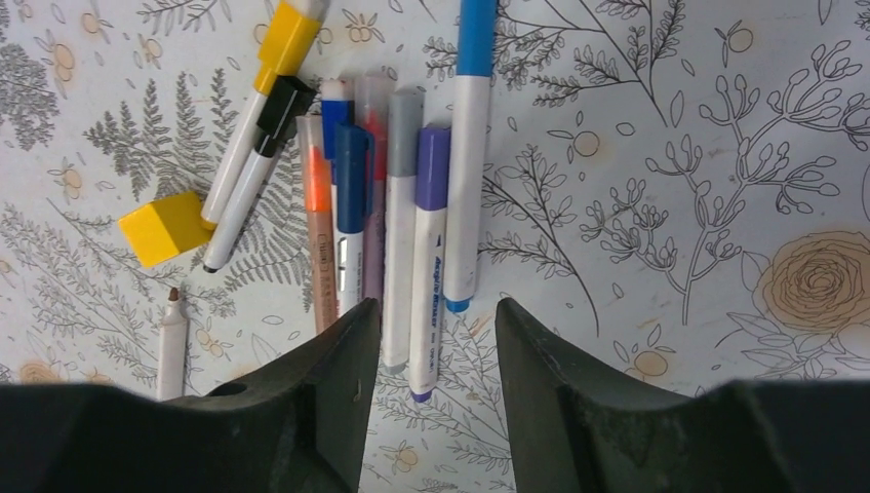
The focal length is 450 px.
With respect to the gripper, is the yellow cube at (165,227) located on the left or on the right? Left
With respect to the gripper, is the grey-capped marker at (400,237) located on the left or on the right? Left
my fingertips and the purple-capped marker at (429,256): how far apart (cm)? 3.8 cm
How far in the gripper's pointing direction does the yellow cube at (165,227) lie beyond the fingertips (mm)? 49 mm
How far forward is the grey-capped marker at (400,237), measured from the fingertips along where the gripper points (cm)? 4.0 cm
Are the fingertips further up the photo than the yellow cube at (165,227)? No
